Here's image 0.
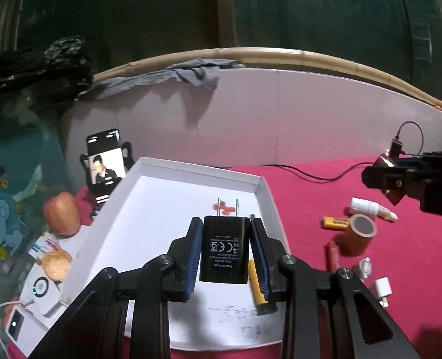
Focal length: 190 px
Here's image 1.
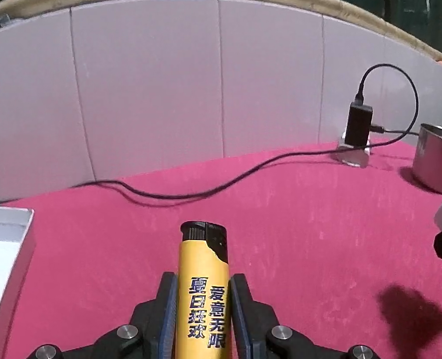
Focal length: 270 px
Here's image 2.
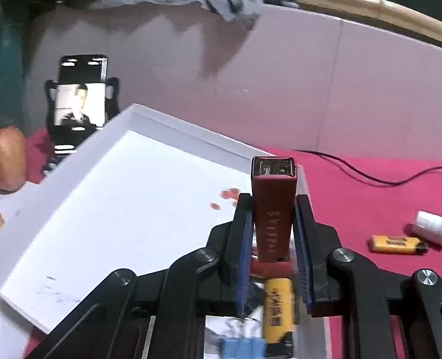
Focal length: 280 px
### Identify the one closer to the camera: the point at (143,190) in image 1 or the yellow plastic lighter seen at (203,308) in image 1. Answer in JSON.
{"value": "yellow plastic lighter seen at (203,308) in image 1"}

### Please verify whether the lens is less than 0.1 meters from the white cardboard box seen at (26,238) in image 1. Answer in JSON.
{"value": false}

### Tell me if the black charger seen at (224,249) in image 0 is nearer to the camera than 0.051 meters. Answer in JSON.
{"value": false}

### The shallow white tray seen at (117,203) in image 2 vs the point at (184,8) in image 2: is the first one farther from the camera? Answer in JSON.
{"value": false}

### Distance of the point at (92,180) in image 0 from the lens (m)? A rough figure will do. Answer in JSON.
{"value_m": 0.31}

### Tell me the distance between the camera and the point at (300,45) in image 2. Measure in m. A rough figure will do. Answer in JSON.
{"value_m": 0.40}

